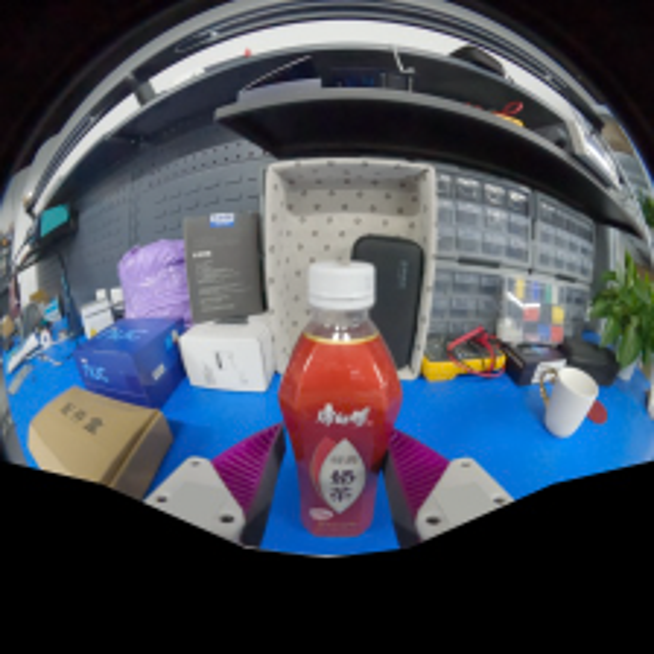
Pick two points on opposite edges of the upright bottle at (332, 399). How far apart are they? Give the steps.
Actual size ≈ 5.8 cm
Endpoints: (281, 399), (401, 399)
Size in pixels = 401 − 281 = 120 px
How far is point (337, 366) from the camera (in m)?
0.109
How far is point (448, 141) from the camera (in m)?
0.360
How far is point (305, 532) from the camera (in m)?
0.174
